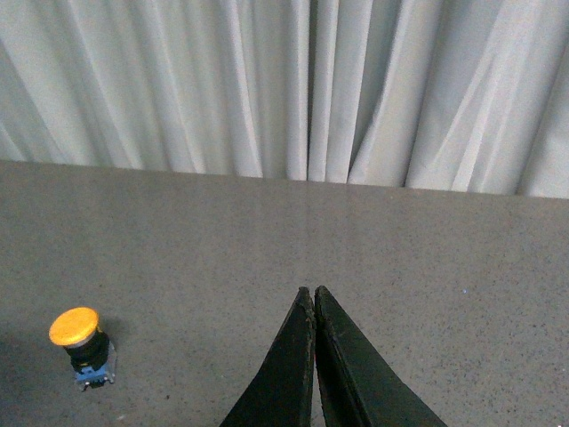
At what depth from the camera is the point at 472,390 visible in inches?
12.17

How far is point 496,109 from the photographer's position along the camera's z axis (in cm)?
51.2

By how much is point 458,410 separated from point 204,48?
1.942ft

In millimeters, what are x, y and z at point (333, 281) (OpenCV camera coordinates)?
(60, 78, 431)

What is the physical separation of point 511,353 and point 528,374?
23 millimetres

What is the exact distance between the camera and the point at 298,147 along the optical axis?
619 millimetres

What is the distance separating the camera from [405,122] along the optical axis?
56.7 cm

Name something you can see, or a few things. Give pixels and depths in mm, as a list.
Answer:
- yellow button (81,345): 288 mm

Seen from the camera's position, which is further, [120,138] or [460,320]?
[120,138]

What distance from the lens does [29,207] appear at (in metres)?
0.60

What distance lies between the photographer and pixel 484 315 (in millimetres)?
379

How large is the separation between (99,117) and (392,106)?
21.24 inches

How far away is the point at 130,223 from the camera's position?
552mm

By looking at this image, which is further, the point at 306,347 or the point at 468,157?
the point at 468,157

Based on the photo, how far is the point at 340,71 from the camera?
0.52 meters

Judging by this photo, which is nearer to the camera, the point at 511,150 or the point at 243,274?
the point at 243,274

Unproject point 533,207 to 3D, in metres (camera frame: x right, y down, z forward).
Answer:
(0.392, -0.016, 0.551)

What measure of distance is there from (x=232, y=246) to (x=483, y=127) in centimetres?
40.9
